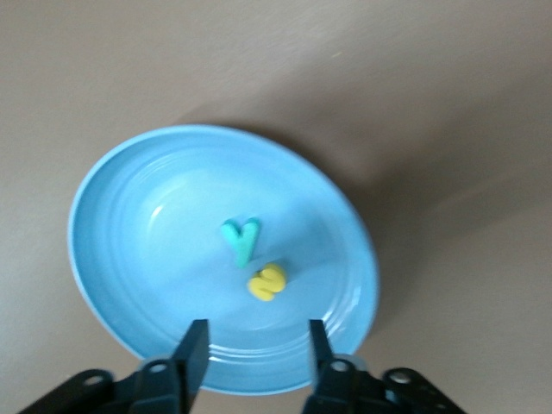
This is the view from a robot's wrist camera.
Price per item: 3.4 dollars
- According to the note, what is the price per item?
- The price per item is 3.4 dollars.
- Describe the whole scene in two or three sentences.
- A round blue plate sits on a plain beige-grey surface, with a teal Y-shaped piece and a small yellow curvy piece on it. Two black gripper fingers reach in from the bottom edge, and a soft shadow falls to the right of the plate.
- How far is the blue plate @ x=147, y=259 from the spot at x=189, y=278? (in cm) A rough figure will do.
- approx. 3 cm
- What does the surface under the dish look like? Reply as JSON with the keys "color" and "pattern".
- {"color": "beige-grey", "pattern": "plain"}
